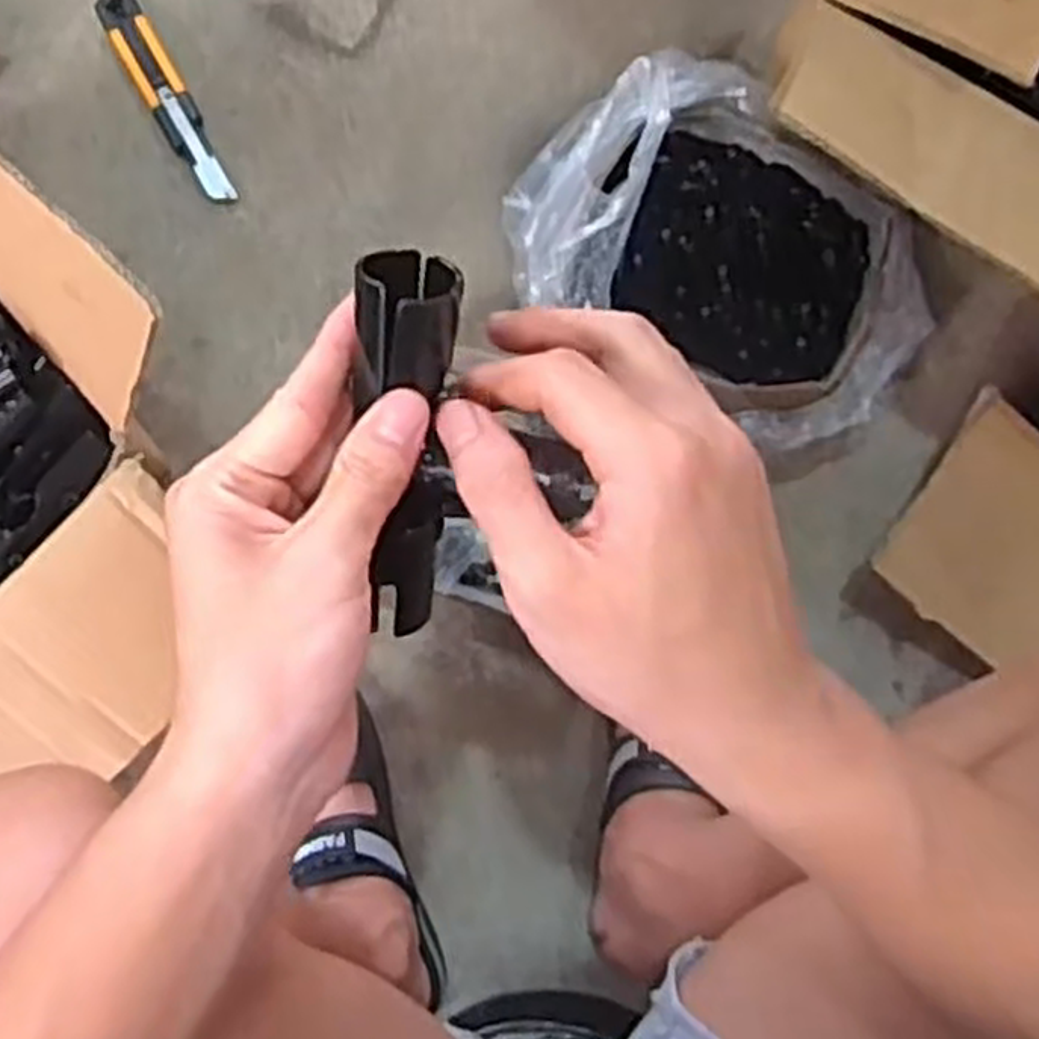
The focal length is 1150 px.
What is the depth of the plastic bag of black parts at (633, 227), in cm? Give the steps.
Edge pixels: (555, 131), (896, 381)
Physical size ≈ 28.0 cm
Size in the image = √((896 - 555)² + (381 - 131)²) = 423 px
Distance from the camera = focal length × physical size / size in the image = 1150 × 28.0 / 423 = 76.1 cm
